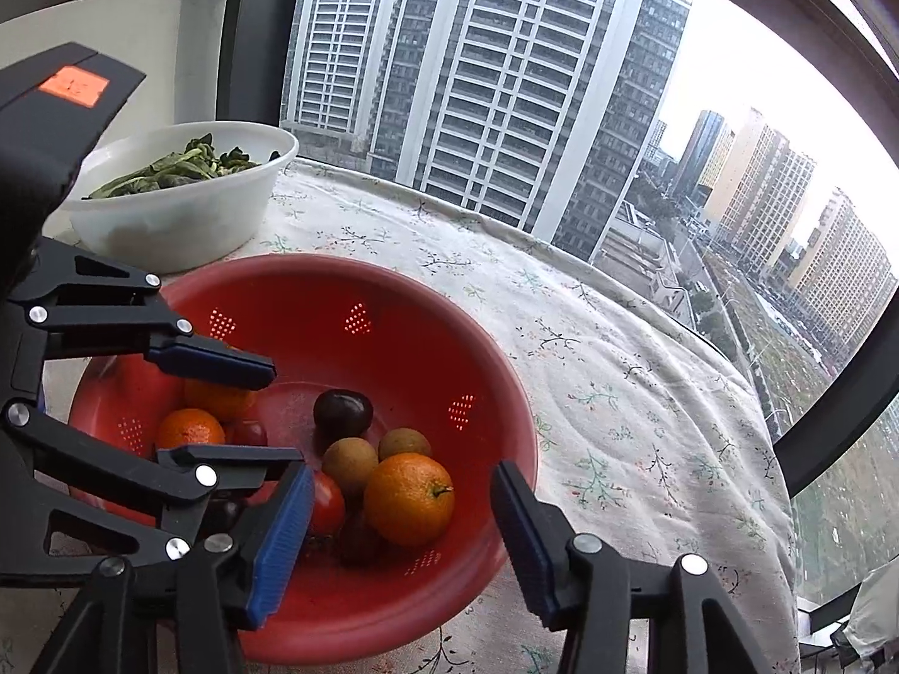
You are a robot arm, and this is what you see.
To sit in the horizontal centre of the image, should the white bowl at column 179, row 223 move right or left?

right

Given the colander, is the white bowl at column 179, row 223 left or right of it in the image?

left

Is the orange at column 409, row 499 too wide to fit between gripper fingers that open to 0.02 m?

Yes.

